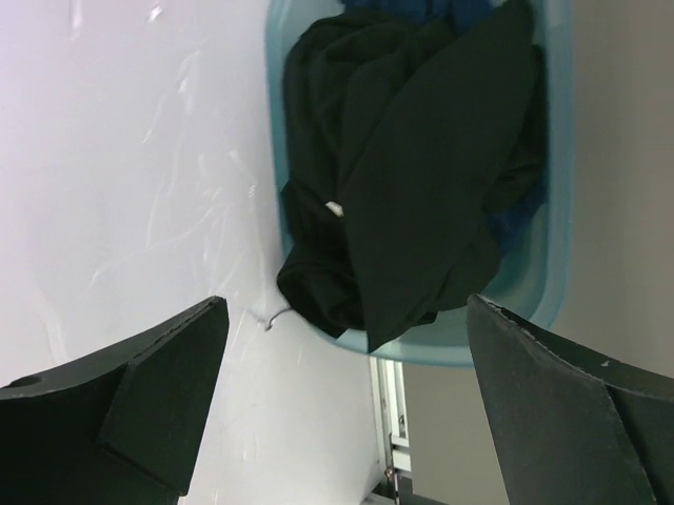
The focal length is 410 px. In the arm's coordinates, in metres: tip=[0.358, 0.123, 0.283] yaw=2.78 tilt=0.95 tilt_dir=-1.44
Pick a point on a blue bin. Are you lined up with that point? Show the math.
Blue bin: pixel (530, 283)
Spot straight below the gripper: (495, 261)
Offset right in the image ~ 0.023 m
Offset up in the image ~ -0.017 m
Image right, in the arm's axes = (cos(yaw), sin(yaw)) = (cos(2.78), sin(2.78)) = (-0.935, 0.354)
Image up, in the arm's axes = (-sin(yaw), cos(yaw)) = (-0.354, -0.935)
Move = offset right * image right + offset up * image up = 0.023 * (-0.935, 0.354) + (-0.017) * (-0.354, -0.935) = (-0.015, 0.024) m
Target = tip + move = (0.358, 0.123) + (-0.015, 0.024) = (0.343, 0.147) m
Distance to move = sqrt((-0.015)**2 + 0.024**2) = 0.028 m
Lined up (within 0.02 m)? 0.028 >= 0.02, so no
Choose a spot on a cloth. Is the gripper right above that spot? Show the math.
Cloth: pixel (405, 113)
Spot straight below the gripper: (495, 261)
Offset right in the image ~ -0.049 m
Offset up in the image ~ 0.108 m
Image right, in the arm's axes = (cos(yaw), sin(yaw)) = (cos(2.78), sin(2.78)) = (-0.935, 0.354)
Image up, in the arm's axes = (-sin(yaw), cos(yaw)) = (-0.354, -0.935)
Move = offset right * image right + offset up * image up = -0.049 * (-0.935, 0.354) + 0.108 * (-0.354, -0.935) = (0.008, -0.118) m
Target = tip + move = (0.358, 0.123) + (0.008, -0.118) = (0.366, 0.005) m
Distance to move = sqrt(0.008**2 + (-0.118)**2) = 0.118 m
Lined up (within 0.02 m)? 0.118 >= 0.02, so no
